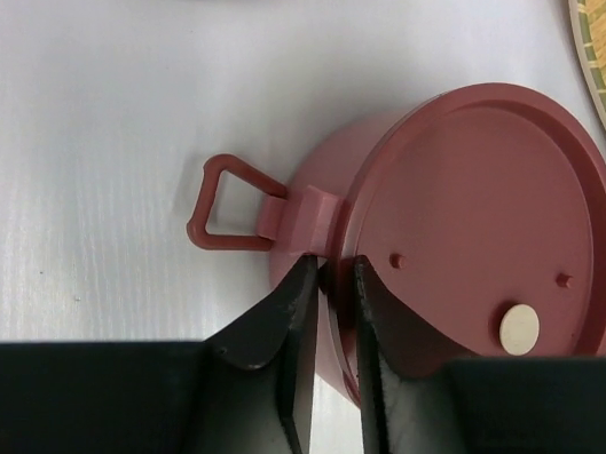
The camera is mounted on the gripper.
Of the spot at pixel [40, 268] and the spot at pixel [409, 339], the more distant from the viewpoint is the spot at pixel [40, 268].
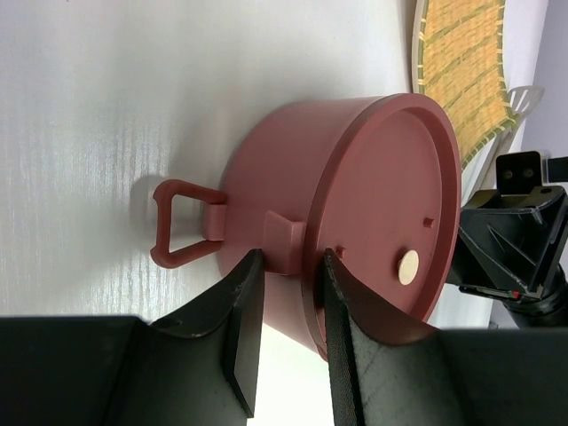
Of the spot at pixel [149, 321] and the spot at pixel [407, 67], the more distant from the viewpoint is the spot at pixel [407, 67].
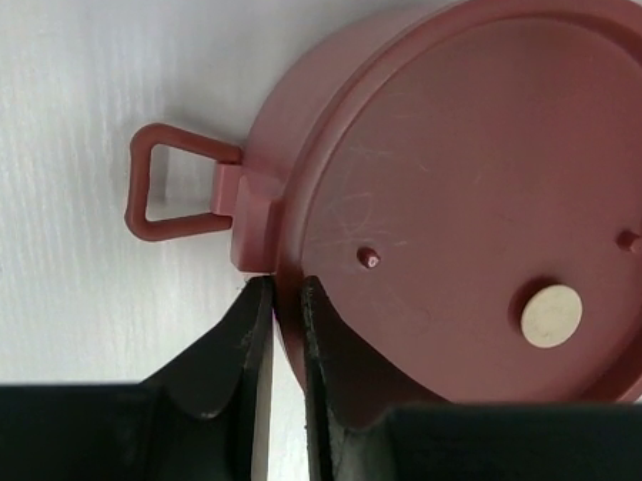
Of the spot at pixel [52, 374] and the spot at pixel [287, 122], the more distant from the viewpoint is the spot at pixel [52, 374].
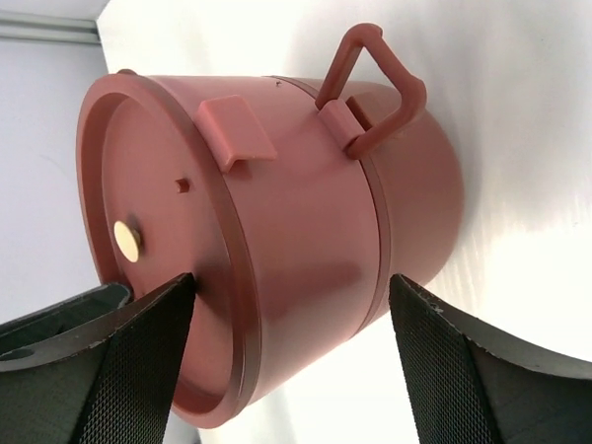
Of the spot at pixel [466, 307] and the spot at pixel [516, 92], the more distant from the viewpoint is the spot at pixel [466, 307].
